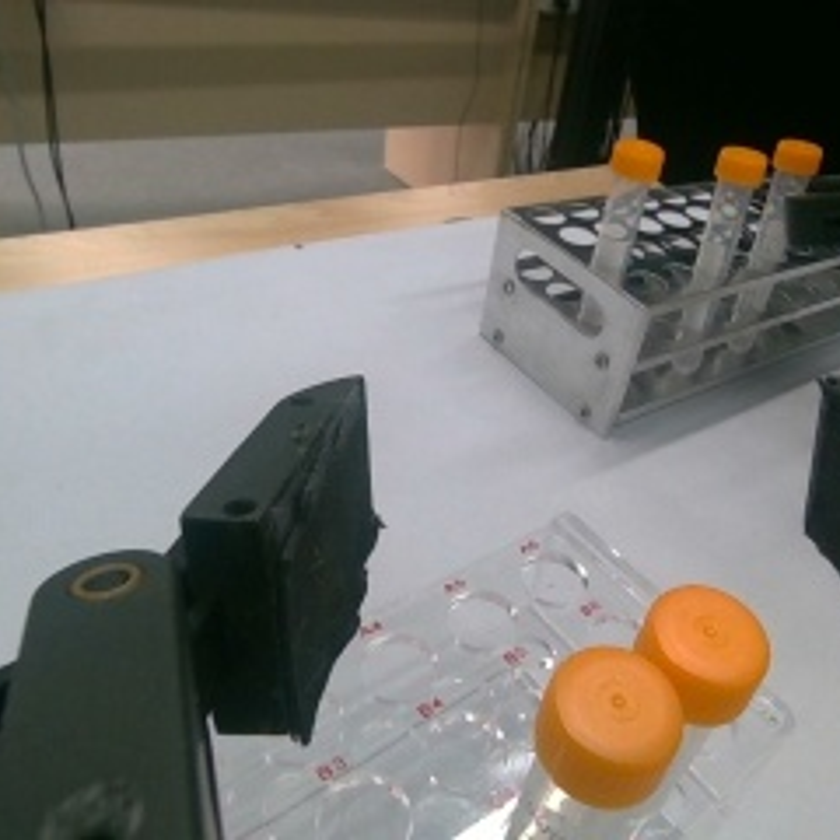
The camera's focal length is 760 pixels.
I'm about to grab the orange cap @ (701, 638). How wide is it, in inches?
0.8 inches.
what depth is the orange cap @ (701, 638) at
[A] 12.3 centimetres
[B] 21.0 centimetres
[A]
